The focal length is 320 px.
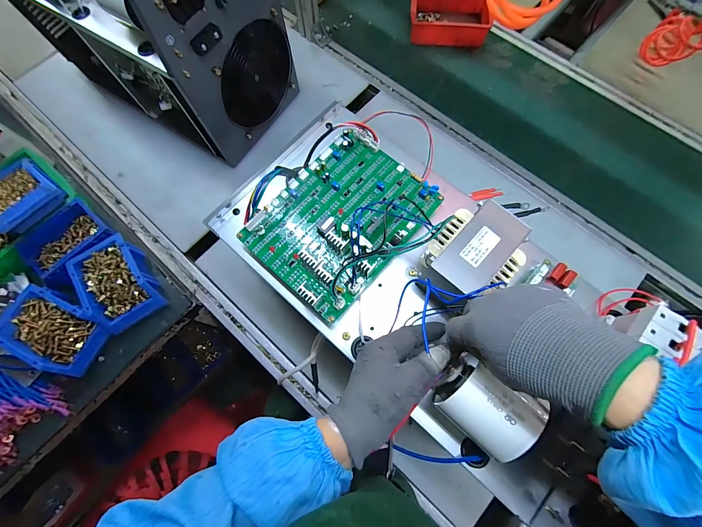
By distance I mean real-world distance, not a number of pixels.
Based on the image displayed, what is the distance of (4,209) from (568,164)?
3.592ft

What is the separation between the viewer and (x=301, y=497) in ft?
0.785

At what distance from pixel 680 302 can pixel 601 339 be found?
2.059 ft

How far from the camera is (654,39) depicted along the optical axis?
702 millimetres

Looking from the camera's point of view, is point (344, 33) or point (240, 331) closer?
point (240, 331)

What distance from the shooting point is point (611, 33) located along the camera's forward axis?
802mm

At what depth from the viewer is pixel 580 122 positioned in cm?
73.7

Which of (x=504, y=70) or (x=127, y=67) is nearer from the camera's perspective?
(x=127, y=67)

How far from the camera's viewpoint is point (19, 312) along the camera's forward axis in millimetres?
534

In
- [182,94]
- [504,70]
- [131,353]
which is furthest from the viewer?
[504,70]

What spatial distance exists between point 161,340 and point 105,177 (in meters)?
0.420

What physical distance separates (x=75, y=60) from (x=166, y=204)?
418 millimetres

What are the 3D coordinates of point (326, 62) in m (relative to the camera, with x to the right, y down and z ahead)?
(-0.062, -0.510, 0.801)

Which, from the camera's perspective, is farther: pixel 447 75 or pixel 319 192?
pixel 447 75

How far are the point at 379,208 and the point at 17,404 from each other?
0.689m

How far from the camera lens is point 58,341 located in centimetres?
53.3

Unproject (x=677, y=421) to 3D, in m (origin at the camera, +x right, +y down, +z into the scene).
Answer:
(0.174, 0.084, 0.168)

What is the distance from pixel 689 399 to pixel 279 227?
36.8cm

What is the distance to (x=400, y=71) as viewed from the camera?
785 mm

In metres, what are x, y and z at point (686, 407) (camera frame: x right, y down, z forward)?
(0.180, 0.078, 0.170)

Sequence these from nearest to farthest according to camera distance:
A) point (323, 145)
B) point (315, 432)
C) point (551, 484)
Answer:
1. point (315, 432)
2. point (551, 484)
3. point (323, 145)

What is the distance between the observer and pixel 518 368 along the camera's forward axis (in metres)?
0.217

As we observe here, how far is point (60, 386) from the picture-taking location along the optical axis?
0.553m
